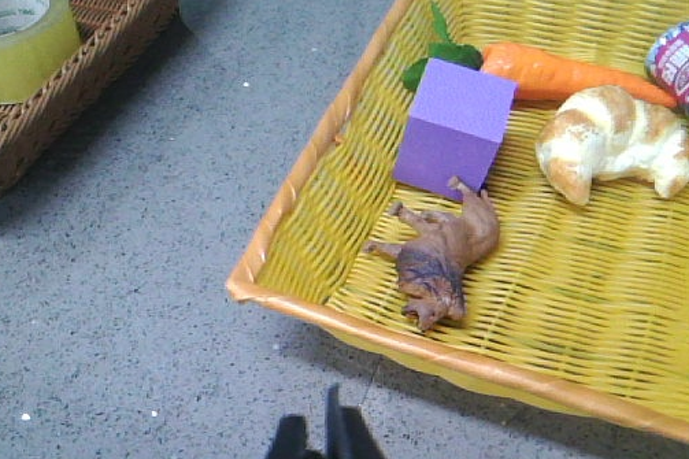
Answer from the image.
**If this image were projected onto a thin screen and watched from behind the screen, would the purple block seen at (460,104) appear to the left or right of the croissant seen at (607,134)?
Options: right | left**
right

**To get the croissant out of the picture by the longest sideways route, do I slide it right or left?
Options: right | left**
left

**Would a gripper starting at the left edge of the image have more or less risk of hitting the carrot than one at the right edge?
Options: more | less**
less

